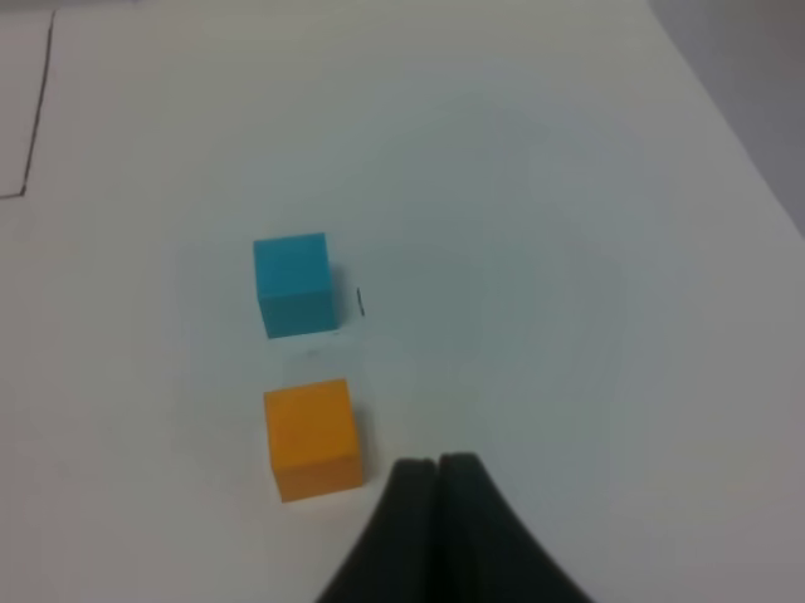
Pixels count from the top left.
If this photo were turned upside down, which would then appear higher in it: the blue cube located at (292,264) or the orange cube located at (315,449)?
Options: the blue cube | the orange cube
the orange cube
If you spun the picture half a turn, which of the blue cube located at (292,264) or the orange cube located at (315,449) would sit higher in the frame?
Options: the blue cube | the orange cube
the orange cube
